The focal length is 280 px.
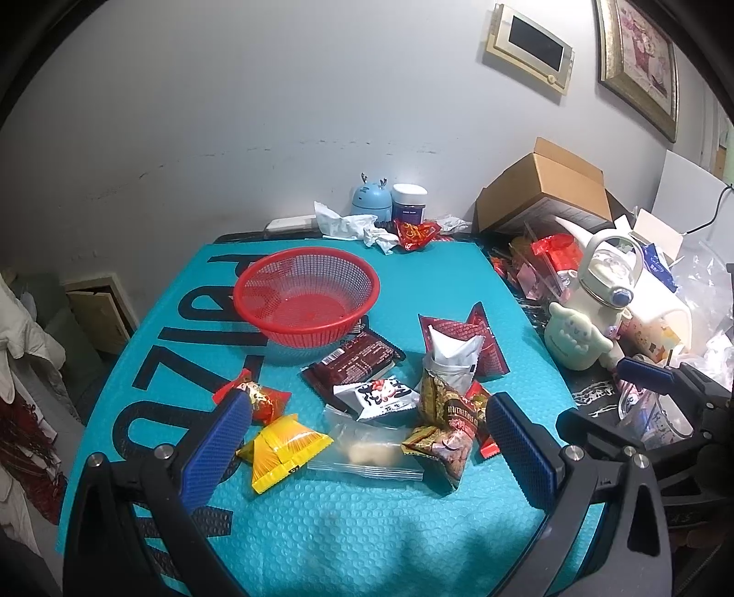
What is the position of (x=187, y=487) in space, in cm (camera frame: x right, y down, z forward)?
(-4.9, 4.9, 5.5)

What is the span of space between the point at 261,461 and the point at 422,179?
600 millimetres

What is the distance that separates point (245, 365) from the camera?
1.003 ft

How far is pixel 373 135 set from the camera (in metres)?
0.51

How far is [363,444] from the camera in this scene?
21.1cm

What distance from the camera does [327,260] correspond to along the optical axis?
411mm

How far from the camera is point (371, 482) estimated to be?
21.4 cm

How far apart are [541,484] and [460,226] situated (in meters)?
0.58

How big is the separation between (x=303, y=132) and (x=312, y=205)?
0.563ft

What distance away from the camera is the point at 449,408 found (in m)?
0.21

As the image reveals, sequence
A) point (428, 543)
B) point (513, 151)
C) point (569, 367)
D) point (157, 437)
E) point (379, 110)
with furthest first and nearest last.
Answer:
point (513, 151)
point (379, 110)
point (569, 367)
point (157, 437)
point (428, 543)

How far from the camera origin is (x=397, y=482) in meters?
0.21

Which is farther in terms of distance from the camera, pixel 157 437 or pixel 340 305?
pixel 340 305

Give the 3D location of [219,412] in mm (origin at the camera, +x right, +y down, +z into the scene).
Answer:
(-51, 36, 85)

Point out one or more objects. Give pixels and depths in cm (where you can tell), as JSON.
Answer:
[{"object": "clear bag", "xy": [367, 452]}, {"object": "white packet", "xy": [383, 397], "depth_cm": 25.2}, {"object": "peanut bag", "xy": [447, 429], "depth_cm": 19.9}, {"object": "dark brown bar", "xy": [353, 364], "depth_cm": 28.9}, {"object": "dark red bag", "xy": [492, 351], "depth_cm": 27.4}, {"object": "empty red mesh basket", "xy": [306, 296]}]

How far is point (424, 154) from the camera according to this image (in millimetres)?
536

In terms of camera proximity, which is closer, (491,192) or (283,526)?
(283,526)

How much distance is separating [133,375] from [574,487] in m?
0.42
